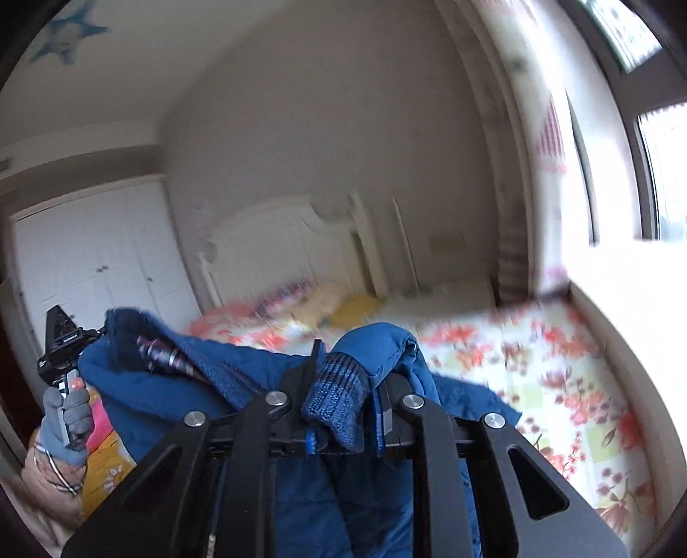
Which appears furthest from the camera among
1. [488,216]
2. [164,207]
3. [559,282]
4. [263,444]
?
[164,207]

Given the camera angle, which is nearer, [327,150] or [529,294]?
[529,294]

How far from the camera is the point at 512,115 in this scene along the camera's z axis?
0.393 meters

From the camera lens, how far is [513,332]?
1.495 ft

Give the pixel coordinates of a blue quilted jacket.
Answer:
(172, 407)

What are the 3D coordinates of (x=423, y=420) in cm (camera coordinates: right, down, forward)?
(2.4, 4.2, 7.0)

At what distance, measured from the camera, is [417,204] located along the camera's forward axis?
4.040 ft

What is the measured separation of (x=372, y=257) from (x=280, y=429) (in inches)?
52.25

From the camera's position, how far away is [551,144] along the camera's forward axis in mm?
345

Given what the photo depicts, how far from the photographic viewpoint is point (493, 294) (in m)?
1.010

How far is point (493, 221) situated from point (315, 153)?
101.1 centimetres

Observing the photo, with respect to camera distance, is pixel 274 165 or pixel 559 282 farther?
pixel 274 165

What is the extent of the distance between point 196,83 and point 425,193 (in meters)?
2.203

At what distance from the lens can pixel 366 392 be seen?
87 millimetres

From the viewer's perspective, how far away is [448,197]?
45.42 inches

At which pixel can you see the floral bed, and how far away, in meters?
(558, 365), 0.314 meters

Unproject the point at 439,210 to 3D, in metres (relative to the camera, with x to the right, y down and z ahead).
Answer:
(0.455, -0.353, 1.195)

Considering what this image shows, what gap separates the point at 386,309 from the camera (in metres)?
1.198

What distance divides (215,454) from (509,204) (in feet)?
3.338
